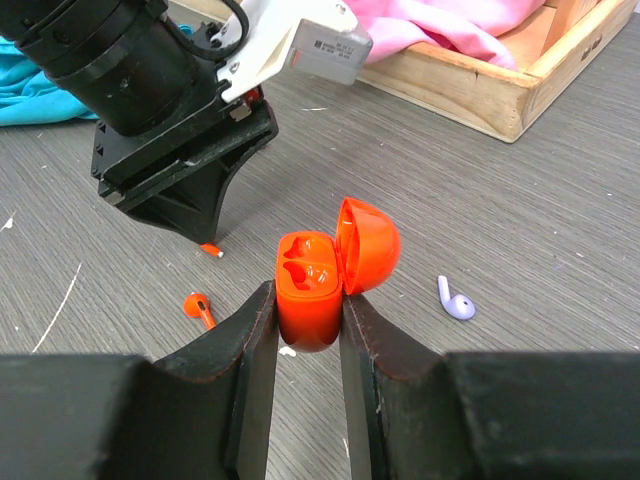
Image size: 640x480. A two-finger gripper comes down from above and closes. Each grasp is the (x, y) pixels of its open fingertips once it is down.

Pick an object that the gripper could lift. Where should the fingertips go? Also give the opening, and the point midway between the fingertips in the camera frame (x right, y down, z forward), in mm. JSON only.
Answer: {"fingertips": [[432, 333], [478, 286]], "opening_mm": 46, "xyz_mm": [89, 40, 246]}

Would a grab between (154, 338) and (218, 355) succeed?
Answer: No

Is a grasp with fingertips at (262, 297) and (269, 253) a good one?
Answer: No

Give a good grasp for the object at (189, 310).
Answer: [[193, 335], [210, 288]]

